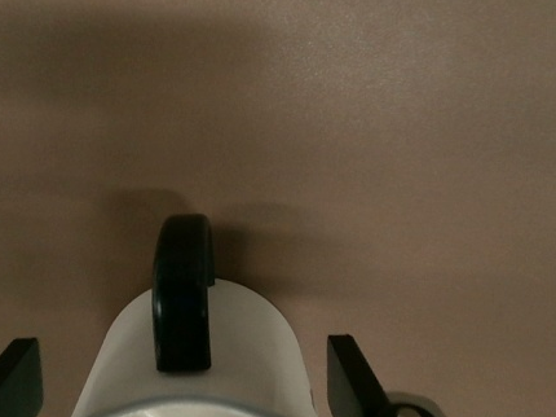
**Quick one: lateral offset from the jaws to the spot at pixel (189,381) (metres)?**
Probably 0.003 meters right.

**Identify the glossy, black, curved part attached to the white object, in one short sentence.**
It is a handle.

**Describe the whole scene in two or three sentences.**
A white container with a black handle is partly visible at the bottom of the view, against a plain brown surface. Dark gripper fingers show at the lower left and lower right. The lighting is dim, and soft shadows fall across the surface.

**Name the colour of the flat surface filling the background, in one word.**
Brown

